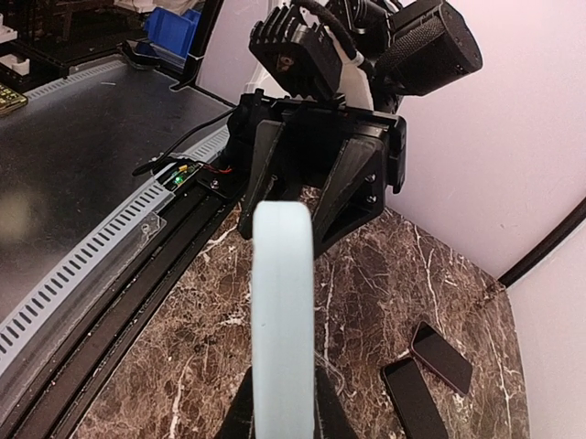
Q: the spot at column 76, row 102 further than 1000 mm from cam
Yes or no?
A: no
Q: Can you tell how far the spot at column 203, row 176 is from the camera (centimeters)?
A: The depth is 48.9 cm.
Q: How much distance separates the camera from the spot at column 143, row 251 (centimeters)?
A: Somewhere near 36.2 cm.
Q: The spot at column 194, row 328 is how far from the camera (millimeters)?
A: The depth is 324 mm.
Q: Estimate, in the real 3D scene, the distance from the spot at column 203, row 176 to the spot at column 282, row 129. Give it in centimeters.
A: Close to 31.6 cm.
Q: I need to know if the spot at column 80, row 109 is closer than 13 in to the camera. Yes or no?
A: no
